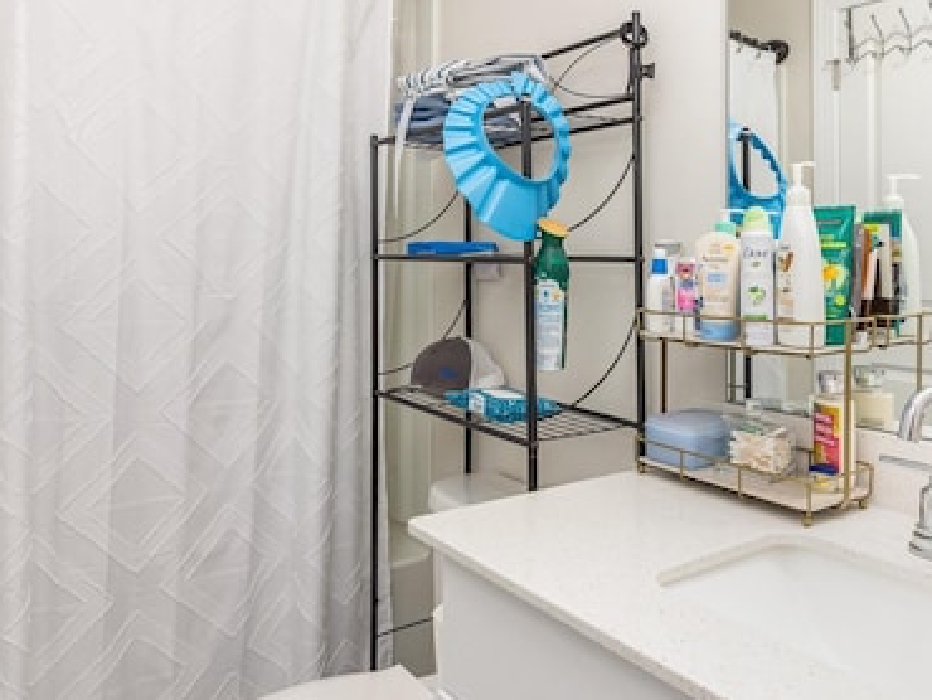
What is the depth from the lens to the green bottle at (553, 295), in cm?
134.2
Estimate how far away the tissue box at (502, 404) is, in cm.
148.0
